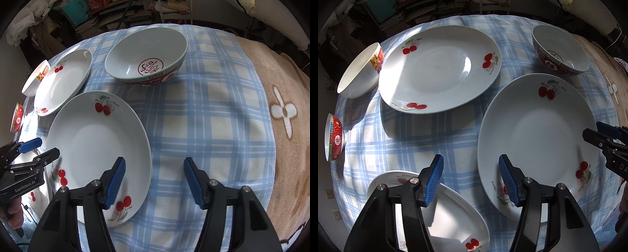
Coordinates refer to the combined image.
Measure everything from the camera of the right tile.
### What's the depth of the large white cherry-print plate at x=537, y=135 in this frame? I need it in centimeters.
The camera is 14.0 centimeters from the large white cherry-print plate at x=537, y=135.

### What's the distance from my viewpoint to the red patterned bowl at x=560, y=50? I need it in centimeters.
It's about 15.2 centimeters away.

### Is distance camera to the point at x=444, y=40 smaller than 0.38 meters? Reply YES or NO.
YES.

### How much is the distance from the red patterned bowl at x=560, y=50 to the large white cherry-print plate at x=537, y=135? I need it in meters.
approx 0.188 meters

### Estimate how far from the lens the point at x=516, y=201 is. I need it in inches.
2.5 inches from the camera.

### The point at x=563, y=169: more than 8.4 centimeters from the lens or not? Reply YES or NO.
YES.

